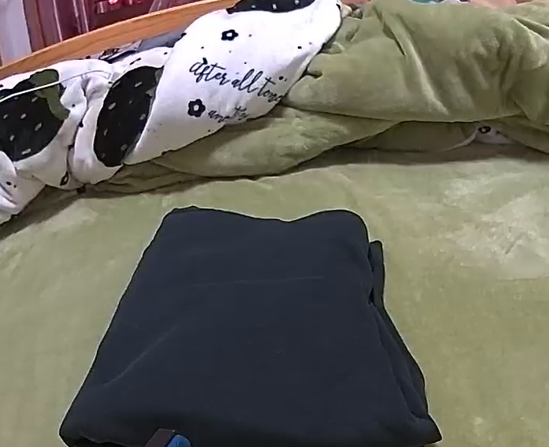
> Who's farther from the camera here, the point at [15, 418] or the point at [116, 398]?
point at [15, 418]
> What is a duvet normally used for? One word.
Warmth
> Of the point at [89, 356] and the point at [34, 121], which is a longer way from the camera?
point at [34, 121]
> For this image, determine the depth of the rumpled green duvet @ [501, 89]. In m, please. Number only.
0.633
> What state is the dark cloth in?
It is folded into a neat, flat bundle.
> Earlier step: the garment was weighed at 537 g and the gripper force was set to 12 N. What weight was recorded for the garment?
537 g
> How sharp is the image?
The image is somewhat soft, with fine detail smoothed away.
